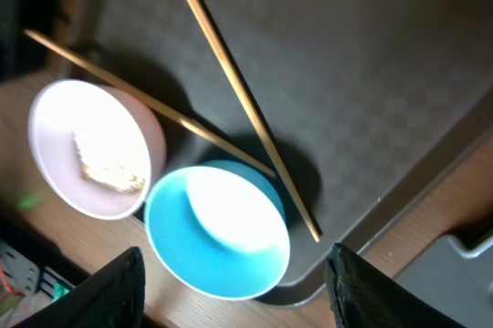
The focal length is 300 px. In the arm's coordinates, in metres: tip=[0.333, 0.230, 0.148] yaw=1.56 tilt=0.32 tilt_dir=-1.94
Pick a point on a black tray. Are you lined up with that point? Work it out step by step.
Black tray: at (384, 78)
Spot straight below the gripper: (290, 148)
Offset right in the picture ≈ 0.060 m
Offset up in the picture ≈ 0.055 m
Picture right, in the arm's axes = (cos(yaw), sin(yaw)) = (cos(1.56), sin(1.56)) = (0.011, 1.000)
Picture up, in the arm's axes = (-sin(yaw), cos(yaw)) = (-1.000, 0.011)
Move = offset right × picture right + offset up × picture up = 0.060 × (0.011, 1.000) + 0.055 × (-1.000, 0.011) = (-0.054, 0.061) m
Goal = tip + move = (0.333, 0.230) + (-0.054, 0.061) = (0.279, 0.291) m
Length of the move = √((-0.054)² + 0.061²) = 0.081 m
Lined up (within 0.02 m)? 0.081 ≥ 0.02, so no
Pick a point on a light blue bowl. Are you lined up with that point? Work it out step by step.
Light blue bowl: at (230, 273)
Spot straight below the gripper: (290, 148)
Offset right in the picture ≈ -0.044 m
Offset up in the picture ≈ -0.114 m
Picture right, in the arm's axes = (cos(yaw), sin(yaw)) = (cos(1.56), sin(1.56)) = (0.011, 1.000)
Picture up, in the arm's axes = (-sin(yaw), cos(yaw)) = (-1.000, 0.011)
Move = offset right × picture right + offset up × picture up = -0.044 × (0.011, 1.000) + (-0.114) × (-1.000, 0.011) = (0.114, -0.045) m
Goal = tip + move = (0.333, 0.230) + (0.114, -0.045) = (0.447, 0.185) m
Length of the move = √(0.114² + (-0.045)²) = 0.123 m
Lined up (within 0.02 m)? 0.123 ≥ 0.02, so no
